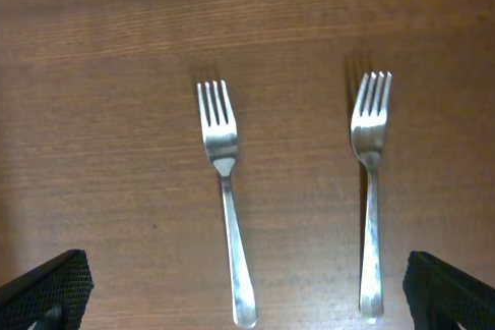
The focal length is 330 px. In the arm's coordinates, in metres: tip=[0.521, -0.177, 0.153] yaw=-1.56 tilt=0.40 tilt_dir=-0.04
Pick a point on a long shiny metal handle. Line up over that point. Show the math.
Long shiny metal handle: pixel (241, 310)
Spot straight below the gripper: (240, 185)
Gap right in the picture ~ 0.001 m
Gap up in the picture ~ -0.099 m
Picture right, in the arm's axes = (cos(yaw), sin(yaw)) = (cos(-1.56), sin(-1.56)) = (0.011, -1.000)
Picture up, in the arm's axes = (-sin(yaw), cos(yaw)) = (1.000, 0.011)
Move = gap right * picture right + gap up * picture up = 0.001 * (0.011, -1.000) + (-0.099) * (1.000, 0.011) = (-0.099, -0.002) m
Target = tip + move = (0.521, -0.177) + (-0.099, -0.002) = (0.422, -0.179) m
Distance to move = sqrt((-0.099)**2 + (-0.002)**2) = 0.099 m
Already lined up (within 0.02 m)? 0.099 >= 0.02, so no
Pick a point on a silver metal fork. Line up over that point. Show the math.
Silver metal fork: pixel (219, 121)
Spot straight below the gripper: (240, 185)
Gap right in the picture ~ -0.017 m
Gap up in the picture ~ 0.048 m
Picture right, in the arm's axes = (cos(yaw), sin(yaw)) = (cos(-1.56), sin(-1.56)) = (0.011, -1.000)
Picture up, in the arm's axes = (-sin(yaw), cos(yaw)) = (1.000, 0.011)
Move = gap right * picture right + gap up * picture up = -0.017 * (0.011, -1.000) + 0.048 * (1.000, 0.011) = (0.048, 0.018) m
Target = tip + move = (0.521, -0.177) + (0.048, 0.018) = (0.569, -0.159) m
Distance to move = sqrt(0.048**2 + 0.018**2) = 0.051 m
Already lined up (within 0.02 m)? 0.051 >= 0.02, so no
